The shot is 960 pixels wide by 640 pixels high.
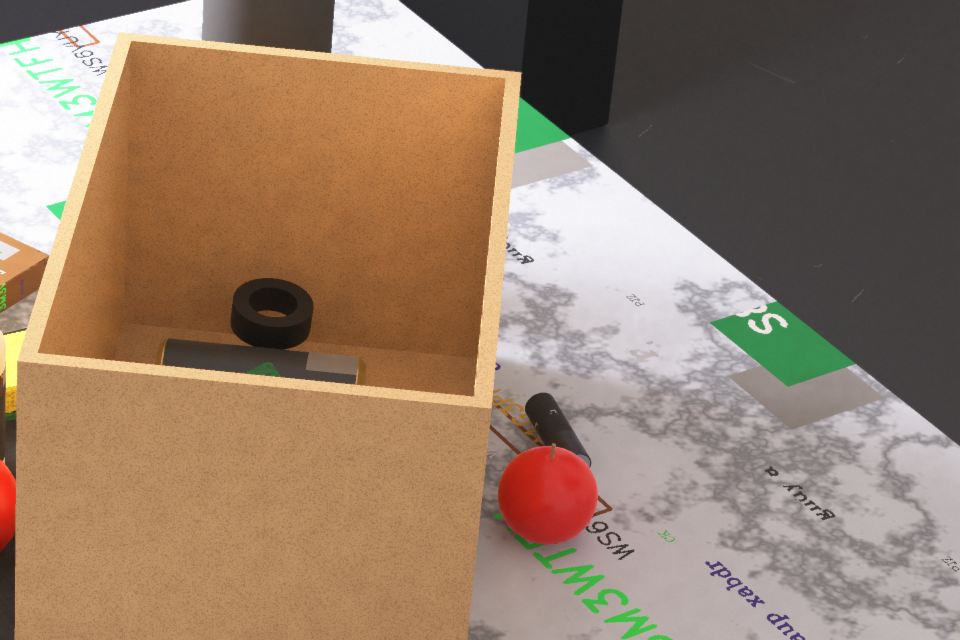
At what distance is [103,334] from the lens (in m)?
2.104

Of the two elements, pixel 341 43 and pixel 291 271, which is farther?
pixel 341 43

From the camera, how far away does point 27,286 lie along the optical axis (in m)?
2.231

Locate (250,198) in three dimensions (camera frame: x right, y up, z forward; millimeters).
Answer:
(-151, 80, 2155)

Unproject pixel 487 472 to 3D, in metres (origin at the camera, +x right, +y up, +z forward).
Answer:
(0.005, -0.098, 2.112)

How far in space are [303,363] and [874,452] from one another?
385 millimetres

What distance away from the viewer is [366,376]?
2.185 metres

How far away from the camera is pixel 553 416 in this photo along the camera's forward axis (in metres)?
2.134

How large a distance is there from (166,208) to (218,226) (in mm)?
36

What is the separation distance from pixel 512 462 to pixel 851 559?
0.224 meters

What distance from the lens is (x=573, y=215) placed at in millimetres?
2386

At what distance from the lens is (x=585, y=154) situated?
2.461 metres

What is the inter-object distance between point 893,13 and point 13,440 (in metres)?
2.240

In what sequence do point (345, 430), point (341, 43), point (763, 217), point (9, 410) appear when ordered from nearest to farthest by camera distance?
point (345, 430), point (9, 410), point (341, 43), point (763, 217)

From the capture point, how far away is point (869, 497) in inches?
83.63

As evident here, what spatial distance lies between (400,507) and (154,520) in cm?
13.9

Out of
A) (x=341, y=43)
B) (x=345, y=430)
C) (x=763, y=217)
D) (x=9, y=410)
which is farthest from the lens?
(x=763, y=217)

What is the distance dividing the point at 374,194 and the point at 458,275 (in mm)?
82

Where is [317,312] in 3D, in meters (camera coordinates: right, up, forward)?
(-0.109, 0.005, 2.201)

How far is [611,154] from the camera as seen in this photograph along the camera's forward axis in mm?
3775

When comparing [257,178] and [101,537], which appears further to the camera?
[257,178]

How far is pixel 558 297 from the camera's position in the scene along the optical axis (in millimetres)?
2293
